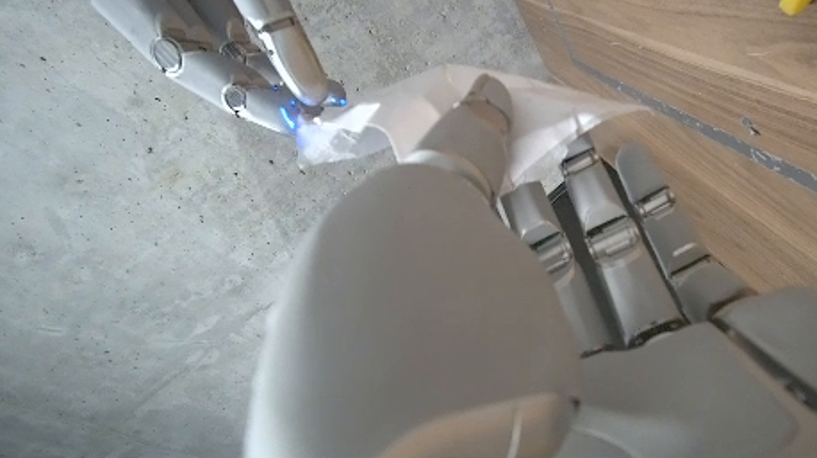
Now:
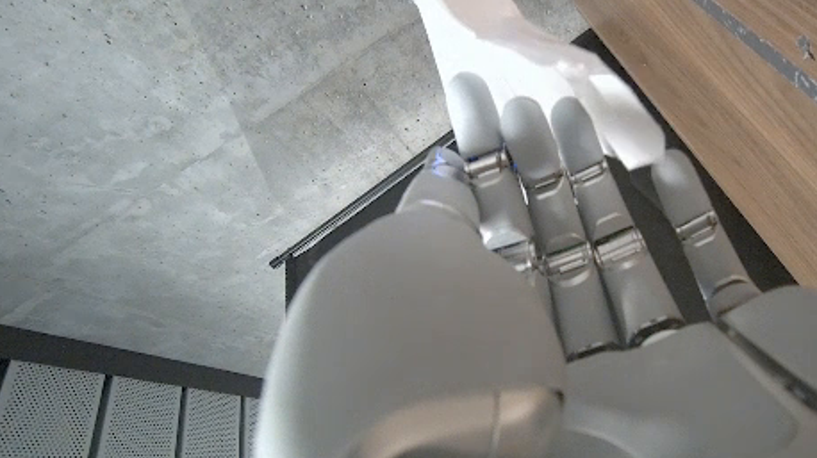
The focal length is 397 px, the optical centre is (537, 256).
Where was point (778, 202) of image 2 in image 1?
[785, 278]
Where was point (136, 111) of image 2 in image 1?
[216, 273]
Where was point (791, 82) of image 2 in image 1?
[750, 159]
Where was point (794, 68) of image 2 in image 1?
[749, 146]
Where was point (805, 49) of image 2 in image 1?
[749, 127]
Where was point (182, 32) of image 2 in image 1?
[256, 206]
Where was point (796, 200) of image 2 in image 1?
[799, 272]
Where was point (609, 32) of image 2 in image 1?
[608, 152]
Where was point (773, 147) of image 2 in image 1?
[760, 222]
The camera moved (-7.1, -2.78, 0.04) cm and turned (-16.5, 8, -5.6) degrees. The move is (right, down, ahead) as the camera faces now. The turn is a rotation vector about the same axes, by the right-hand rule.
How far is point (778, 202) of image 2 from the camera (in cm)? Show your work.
In image 1: (785, 278)
Lens distortion: small
Without the rotation = (785, 278) rotated by (16.5, -8, 5.6) degrees = (719, 185)
Disparity in x = 719 - 778 = -59 px
Pixels from centre = 719 - 537 = 182 px
Depth = (focal length * move right - pixels from centre * move ahead) / disparity = (397 * (-7.1) - 182 * 0.04) / (-59) = (-2818.7 - 7.28) / (-59) = -2825.98 / (-59) = 47.9 cm
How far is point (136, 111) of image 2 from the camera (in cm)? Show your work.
In image 1: (216, 273)
Lens distortion: small, but non-square pixels can throw off triangulation
Depth by eye: about 74.7 cm
